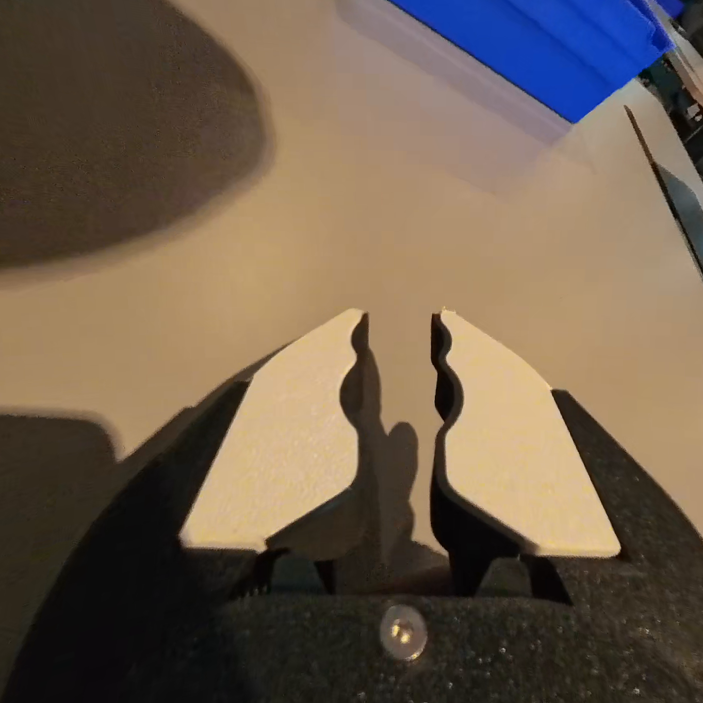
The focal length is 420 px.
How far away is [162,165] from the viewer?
0.180 metres

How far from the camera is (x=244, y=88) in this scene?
22.0 centimetres

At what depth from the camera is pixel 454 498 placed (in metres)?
0.068

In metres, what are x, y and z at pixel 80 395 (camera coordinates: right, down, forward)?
(-0.078, 0.013, 0.135)

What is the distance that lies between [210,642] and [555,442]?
0.061 m

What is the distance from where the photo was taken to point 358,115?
25.5 centimetres

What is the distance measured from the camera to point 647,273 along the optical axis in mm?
356

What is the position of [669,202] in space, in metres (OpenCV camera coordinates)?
(0.411, -0.191, 0.482)

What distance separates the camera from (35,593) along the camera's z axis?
0.372 ft

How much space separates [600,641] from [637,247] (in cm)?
42.9

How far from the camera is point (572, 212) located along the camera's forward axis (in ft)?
1.098

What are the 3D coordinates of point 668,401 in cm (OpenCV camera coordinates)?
(23.3, 3.7, 27.8)

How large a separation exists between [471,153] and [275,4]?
158mm

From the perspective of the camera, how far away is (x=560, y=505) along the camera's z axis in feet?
0.210

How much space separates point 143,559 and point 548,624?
0.055 metres

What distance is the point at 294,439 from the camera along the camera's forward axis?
0.264 feet

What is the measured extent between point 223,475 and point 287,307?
10.9cm
